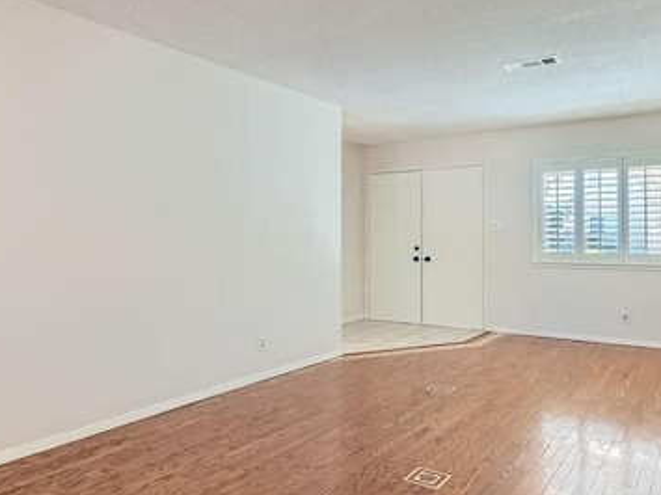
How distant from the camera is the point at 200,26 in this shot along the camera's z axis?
362cm

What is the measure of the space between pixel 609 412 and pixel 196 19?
3.79 metres

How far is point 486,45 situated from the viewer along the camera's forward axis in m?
3.91

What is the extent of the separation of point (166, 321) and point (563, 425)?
275 centimetres

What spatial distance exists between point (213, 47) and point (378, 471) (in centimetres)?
298

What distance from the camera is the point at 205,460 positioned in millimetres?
3193

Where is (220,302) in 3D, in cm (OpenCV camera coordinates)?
(-86, 43, 453)

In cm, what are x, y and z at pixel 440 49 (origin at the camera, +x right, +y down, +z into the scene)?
(77, -140, 399)

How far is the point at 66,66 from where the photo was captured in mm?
3413

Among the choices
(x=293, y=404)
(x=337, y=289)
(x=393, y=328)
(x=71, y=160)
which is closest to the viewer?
(x=71, y=160)

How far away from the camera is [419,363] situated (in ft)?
18.1

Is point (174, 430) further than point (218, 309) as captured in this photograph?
No

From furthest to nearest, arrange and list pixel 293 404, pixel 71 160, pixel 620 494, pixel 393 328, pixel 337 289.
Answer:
1. pixel 393 328
2. pixel 337 289
3. pixel 293 404
4. pixel 71 160
5. pixel 620 494

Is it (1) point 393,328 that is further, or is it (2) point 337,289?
(1) point 393,328

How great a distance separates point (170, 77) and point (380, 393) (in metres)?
2.84

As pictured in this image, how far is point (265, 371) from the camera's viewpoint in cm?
501

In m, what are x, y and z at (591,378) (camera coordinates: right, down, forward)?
(2.22, 1.11, 4.91)

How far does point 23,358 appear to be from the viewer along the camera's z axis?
3.23 m

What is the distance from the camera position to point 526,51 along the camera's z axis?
404 centimetres

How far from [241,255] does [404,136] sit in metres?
3.64

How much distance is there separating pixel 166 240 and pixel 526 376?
3.20 m

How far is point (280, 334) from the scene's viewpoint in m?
5.19
